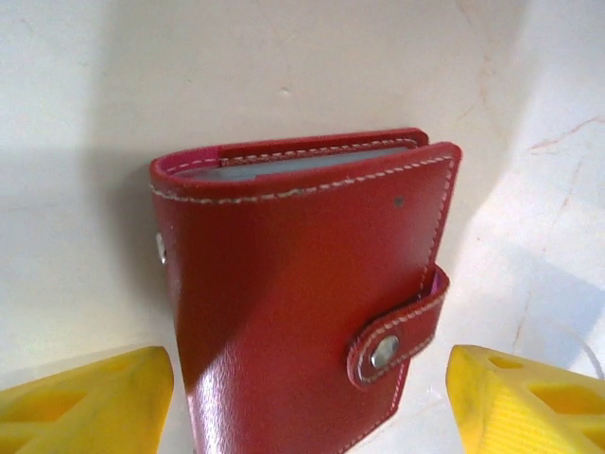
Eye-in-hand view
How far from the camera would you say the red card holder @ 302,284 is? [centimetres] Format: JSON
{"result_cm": 7.9}

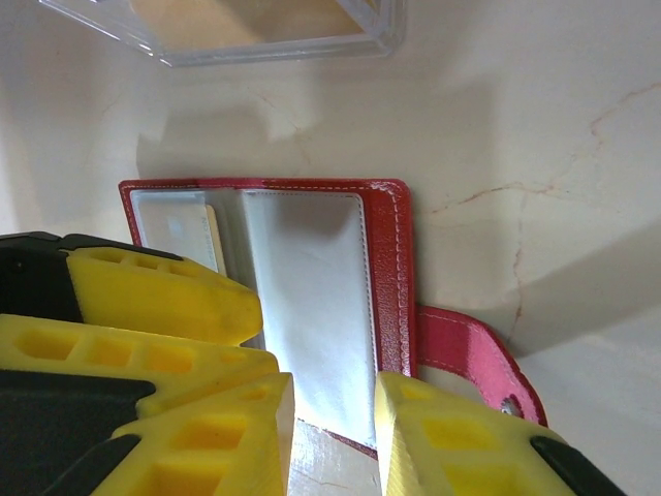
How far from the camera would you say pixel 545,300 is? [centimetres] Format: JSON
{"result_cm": 10.5}

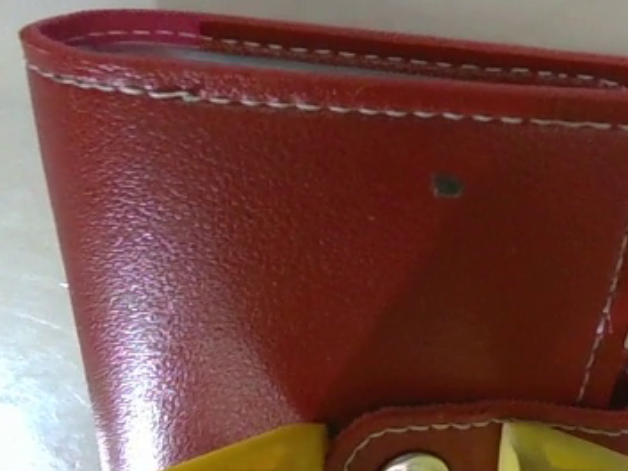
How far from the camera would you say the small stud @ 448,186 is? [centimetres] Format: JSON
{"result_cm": 7.2}

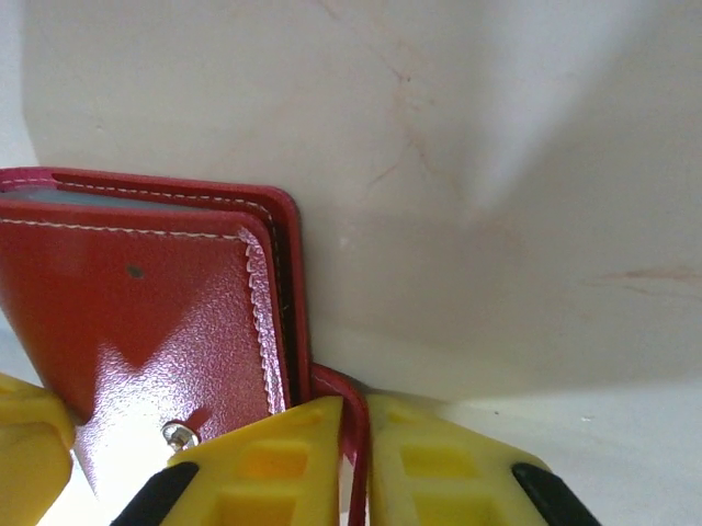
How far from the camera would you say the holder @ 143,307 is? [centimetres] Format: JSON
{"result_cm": 8.1}

